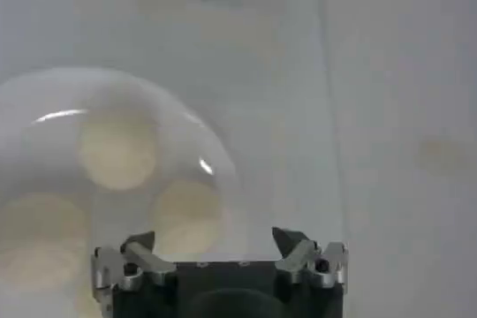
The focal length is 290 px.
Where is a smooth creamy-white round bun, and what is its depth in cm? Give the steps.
Position in the image: (118, 134)
Edges: (118, 109), (118, 189)
Size in pixels = 189 - 109 = 80 px
Actual size ≈ 8.2 cm
Depth = focal length * actual size / size in pixels = 290 * 8.2 / 80 = 29.7 cm
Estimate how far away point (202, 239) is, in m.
0.329
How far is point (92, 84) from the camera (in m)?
0.280
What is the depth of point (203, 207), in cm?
33.4
